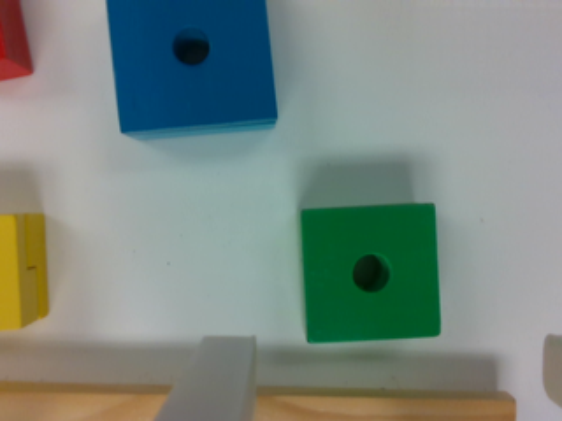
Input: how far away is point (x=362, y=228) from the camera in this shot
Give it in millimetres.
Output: 238 mm.
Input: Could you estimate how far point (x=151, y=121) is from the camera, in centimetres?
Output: 23.6 cm.
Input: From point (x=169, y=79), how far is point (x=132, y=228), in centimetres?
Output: 7.6 cm.
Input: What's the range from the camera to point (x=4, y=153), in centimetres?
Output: 26.3 cm.
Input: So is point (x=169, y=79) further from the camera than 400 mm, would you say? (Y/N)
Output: N.
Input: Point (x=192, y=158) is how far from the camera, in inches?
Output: 10.5 in.
